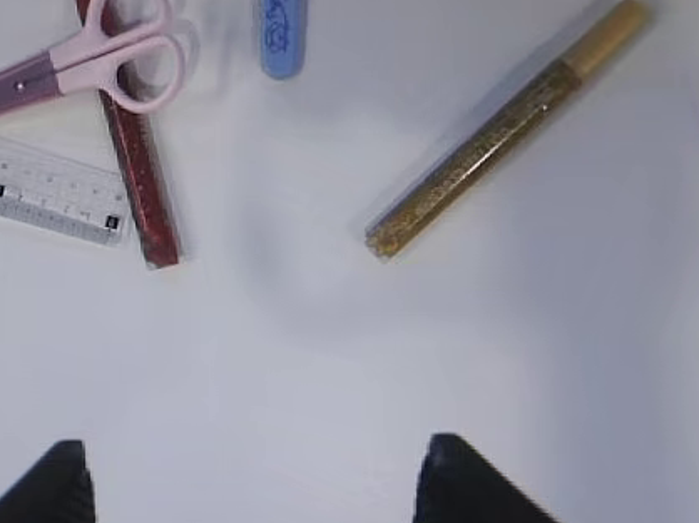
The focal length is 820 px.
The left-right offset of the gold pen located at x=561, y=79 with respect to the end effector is 0.118 m right.
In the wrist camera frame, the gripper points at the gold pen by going up.
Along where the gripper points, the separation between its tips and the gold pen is 0.204 m.
